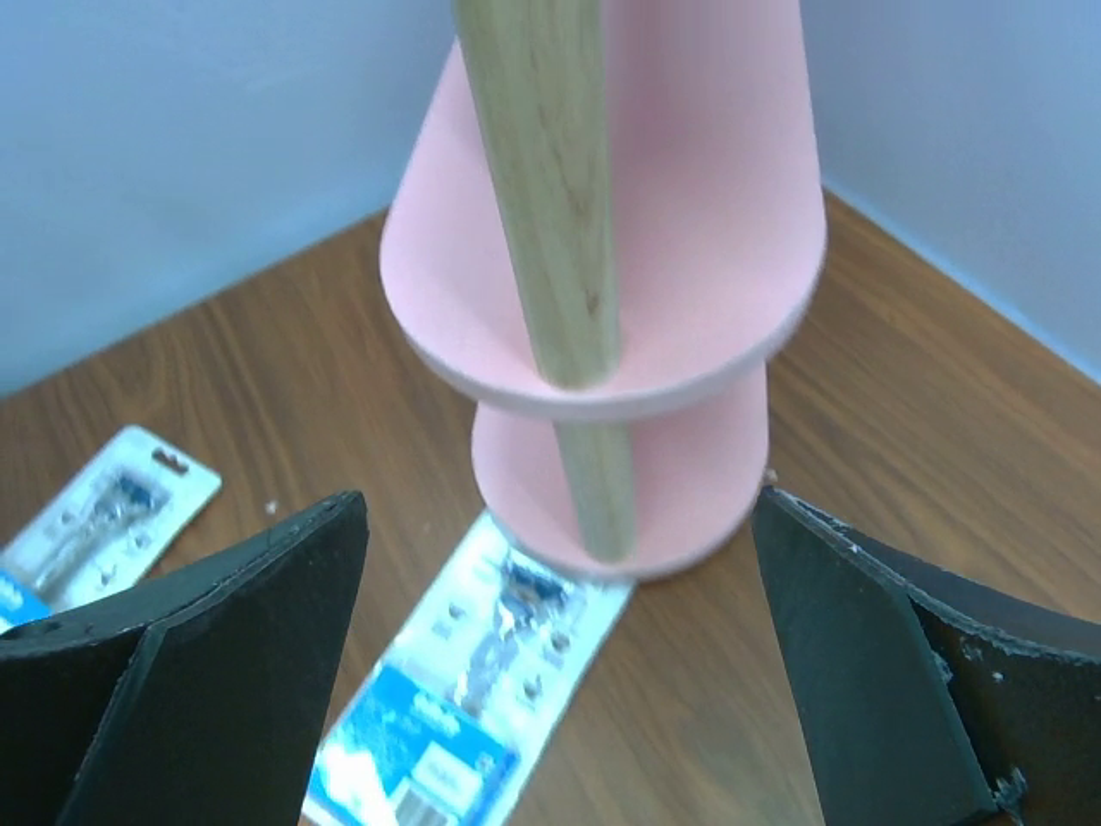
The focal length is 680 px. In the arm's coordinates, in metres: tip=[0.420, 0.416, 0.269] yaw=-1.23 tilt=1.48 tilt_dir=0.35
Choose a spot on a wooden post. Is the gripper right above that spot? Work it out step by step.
Wooden post: at (534, 52)
Where the gripper would land: (611, 726)
Error right in the picture ≈ 0.002 m
Error up in the picture ≈ 0.070 m
Picture right, in the arm's axes = (cos(yaw), sin(yaw)) = (cos(-1.23), sin(-1.23)) = (0.334, -0.942)
Picture up, in the arm's axes = (-sin(yaw), cos(yaw)) = (0.942, 0.334)
Move = error right × picture right + error up × picture up = 0.002 × (0.334, -0.942) + 0.070 × (0.942, 0.334) = (0.067, 0.021) m
New position = tip + move = (0.420, 0.416) + (0.067, 0.021) = (0.487, 0.437) m
Length of the move = √(0.067² + 0.021²) = 0.070 m
Lined up (within 0.02 m)? 0.070 ≥ 0.02, so no
